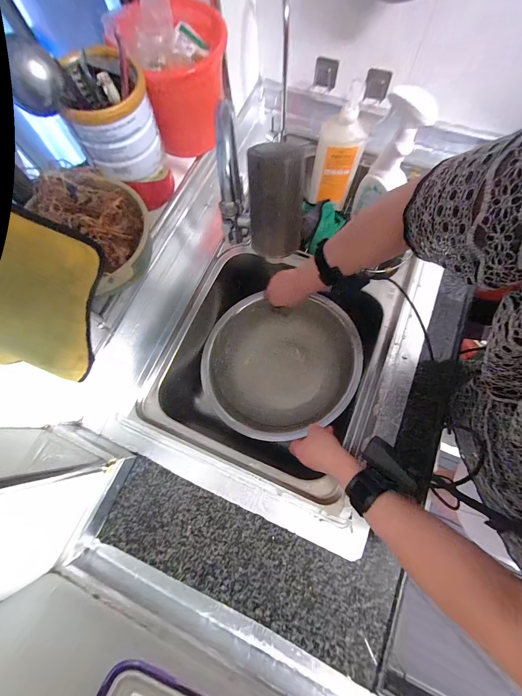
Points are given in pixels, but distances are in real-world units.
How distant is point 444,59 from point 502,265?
1.679 feet

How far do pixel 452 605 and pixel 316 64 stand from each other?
2.786 ft

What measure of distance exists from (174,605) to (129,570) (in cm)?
8.2

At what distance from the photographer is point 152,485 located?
0.442 metres

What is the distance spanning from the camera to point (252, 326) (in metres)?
0.649

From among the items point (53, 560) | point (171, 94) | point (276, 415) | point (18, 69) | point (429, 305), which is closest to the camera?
point (18, 69)

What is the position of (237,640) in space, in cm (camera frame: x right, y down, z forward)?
(-3.2, 39.8, 37.7)

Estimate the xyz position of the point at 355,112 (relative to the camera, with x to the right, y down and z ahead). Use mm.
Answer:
(156, -389, 459)

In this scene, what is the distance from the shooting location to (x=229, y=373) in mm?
623

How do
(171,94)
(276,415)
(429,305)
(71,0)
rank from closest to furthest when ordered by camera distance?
(171,94), (429,305), (276,415), (71,0)

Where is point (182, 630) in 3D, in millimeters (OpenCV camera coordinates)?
(-101, 363, 356)

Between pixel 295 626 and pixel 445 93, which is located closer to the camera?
pixel 295 626

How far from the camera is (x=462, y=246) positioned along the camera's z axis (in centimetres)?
26.5

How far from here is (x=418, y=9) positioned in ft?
1.428

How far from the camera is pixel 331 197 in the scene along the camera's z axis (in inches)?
24.72

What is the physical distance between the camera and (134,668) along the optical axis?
27.6 centimetres

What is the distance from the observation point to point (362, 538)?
0.412 meters

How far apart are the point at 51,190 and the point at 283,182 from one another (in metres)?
0.320

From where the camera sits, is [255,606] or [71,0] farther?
[71,0]

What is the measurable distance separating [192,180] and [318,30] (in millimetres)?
346

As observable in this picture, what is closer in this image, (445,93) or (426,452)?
(426,452)

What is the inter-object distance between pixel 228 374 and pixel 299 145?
54.8cm

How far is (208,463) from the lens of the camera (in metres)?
0.453
